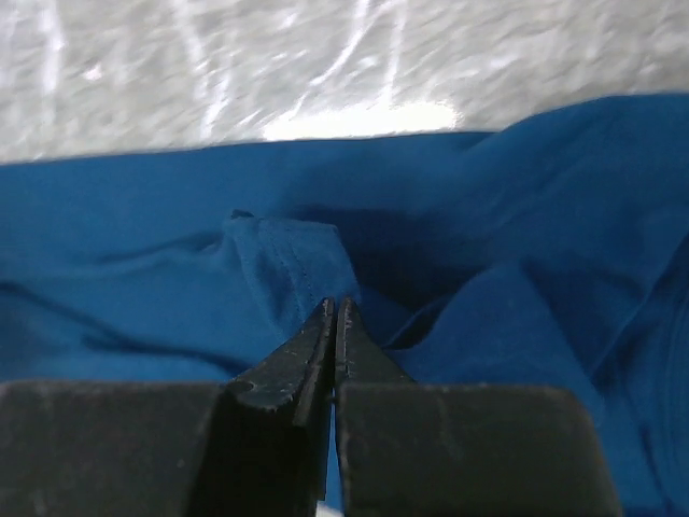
The range from the camera to the point at 131,41 is 26.0 cm.
The distance from the camera to the point at 124,362 comes out to 32.0 cm.
Of the point at 356,173 and the point at 601,178, the one farther from the camera is the point at 356,173.
